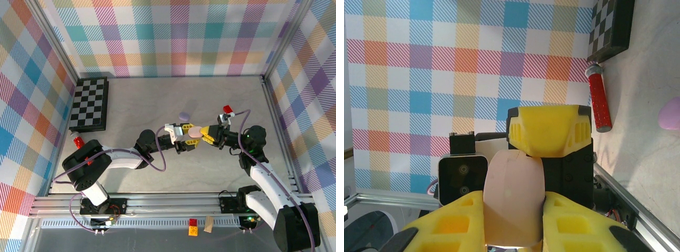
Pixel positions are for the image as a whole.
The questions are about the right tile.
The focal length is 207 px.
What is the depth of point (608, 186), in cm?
53.9
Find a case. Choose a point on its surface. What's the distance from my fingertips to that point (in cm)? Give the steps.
Where the fingertips would meet: at (512, 204), depth ≈ 9.3 cm
Case: at (512, 200), depth ≈ 8.4 cm
Forward = object depth - fingertip depth = 8.4 - 9.3 = -0.9 cm
Right of the fingertips ≈ 0.0 cm
Down from the fingertips ≈ -0.5 cm
Total distance = √(forward² + right² + down²) = √((-0.9)² + 0.0² + (-0.5)²) = 1.0 cm
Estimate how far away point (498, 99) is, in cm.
80.3
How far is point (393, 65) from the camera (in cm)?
79.3
